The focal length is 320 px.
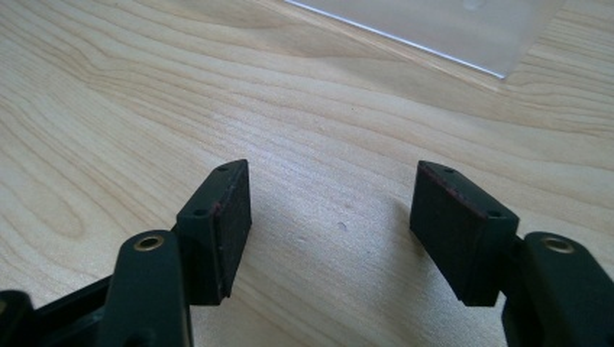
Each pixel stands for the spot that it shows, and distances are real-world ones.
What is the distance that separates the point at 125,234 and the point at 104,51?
109mm

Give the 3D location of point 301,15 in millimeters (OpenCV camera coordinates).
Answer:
(-3, -92, 183)

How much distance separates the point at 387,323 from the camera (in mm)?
106

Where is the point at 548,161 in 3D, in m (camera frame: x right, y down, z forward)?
(0.104, -0.005, 0.134)

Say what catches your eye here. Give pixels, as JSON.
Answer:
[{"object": "clear strip", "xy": [448, 25]}]

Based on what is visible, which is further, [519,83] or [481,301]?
[519,83]

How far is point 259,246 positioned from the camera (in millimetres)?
119

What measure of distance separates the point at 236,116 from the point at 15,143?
0.100 meters

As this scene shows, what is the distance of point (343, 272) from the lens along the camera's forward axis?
114mm

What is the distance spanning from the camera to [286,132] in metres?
0.143

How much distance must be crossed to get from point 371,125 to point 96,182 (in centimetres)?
12.2

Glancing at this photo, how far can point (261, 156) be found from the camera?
137mm

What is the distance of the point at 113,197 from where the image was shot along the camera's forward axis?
12.9 cm

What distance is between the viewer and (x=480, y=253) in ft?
0.232

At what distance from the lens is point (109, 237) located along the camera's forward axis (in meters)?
0.121

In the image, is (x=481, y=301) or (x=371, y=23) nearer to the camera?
(x=481, y=301)

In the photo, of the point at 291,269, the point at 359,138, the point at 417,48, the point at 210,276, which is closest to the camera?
the point at 210,276
